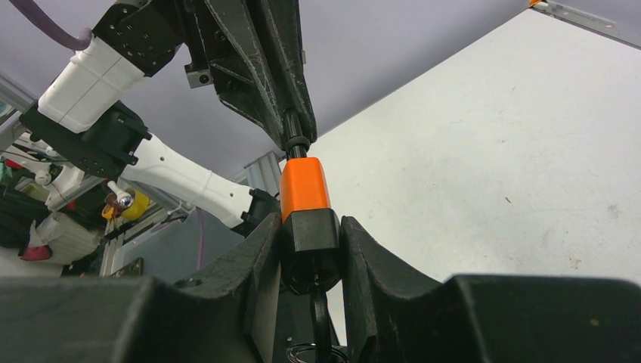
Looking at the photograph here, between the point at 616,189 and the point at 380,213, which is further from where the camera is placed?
the point at 380,213

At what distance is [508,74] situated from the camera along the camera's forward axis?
678 mm

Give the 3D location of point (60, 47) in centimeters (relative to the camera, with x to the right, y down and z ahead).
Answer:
(-45.7, -23.7, 57.3)

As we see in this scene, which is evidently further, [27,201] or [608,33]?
[27,201]

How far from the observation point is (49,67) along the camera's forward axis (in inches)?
23.17

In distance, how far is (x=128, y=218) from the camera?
0.971 metres

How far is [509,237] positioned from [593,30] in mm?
498

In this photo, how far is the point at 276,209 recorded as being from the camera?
1.952 ft

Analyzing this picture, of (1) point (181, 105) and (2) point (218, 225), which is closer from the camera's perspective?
(1) point (181, 105)

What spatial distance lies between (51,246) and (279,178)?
231.6 centimetres

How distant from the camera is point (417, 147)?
2.212 ft

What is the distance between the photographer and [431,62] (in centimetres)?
83.8

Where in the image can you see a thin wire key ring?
(300, 349)

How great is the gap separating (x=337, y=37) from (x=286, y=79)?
0.626 m

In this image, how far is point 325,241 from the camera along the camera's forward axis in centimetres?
11.0

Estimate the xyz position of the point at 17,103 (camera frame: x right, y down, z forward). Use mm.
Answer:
(-547, -140, 589)

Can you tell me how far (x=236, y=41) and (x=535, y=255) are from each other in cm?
49.6

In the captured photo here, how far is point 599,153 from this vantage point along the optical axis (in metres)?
0.506
